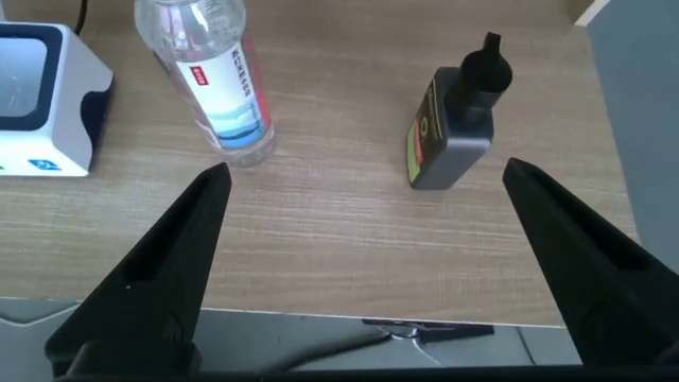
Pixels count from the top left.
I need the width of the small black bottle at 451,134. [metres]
I'd put it at 0.056m.
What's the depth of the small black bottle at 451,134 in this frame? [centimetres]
The depth is 22.5cm.
